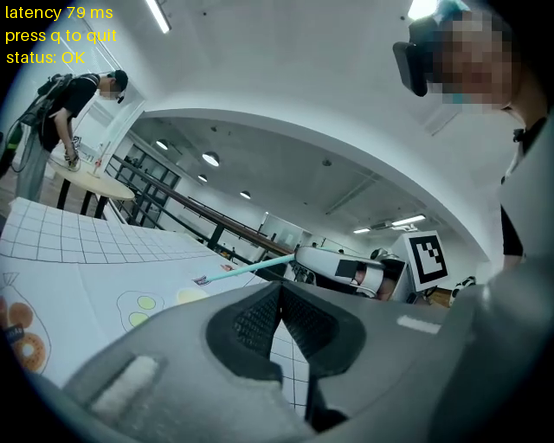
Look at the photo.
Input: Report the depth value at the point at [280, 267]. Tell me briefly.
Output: Roughly 624 centimetres from the viewpoint.
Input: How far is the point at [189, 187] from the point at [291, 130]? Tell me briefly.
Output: Looks like 688 centimetres.
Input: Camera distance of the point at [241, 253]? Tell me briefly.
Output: About 590 centimetres.
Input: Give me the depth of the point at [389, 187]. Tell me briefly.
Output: Maybe 269 centimetres.
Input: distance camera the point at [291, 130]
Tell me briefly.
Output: 126 centimetres from the camera.
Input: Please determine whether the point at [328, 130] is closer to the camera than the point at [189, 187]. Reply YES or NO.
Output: YES
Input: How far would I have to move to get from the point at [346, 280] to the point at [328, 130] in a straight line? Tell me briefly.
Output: Roughly 147 centimetres in a straight line.
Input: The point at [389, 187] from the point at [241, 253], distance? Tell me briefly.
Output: About 604 centimetres, straight-line.
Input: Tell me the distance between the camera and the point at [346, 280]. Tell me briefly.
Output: Maybe 13 centimetres.
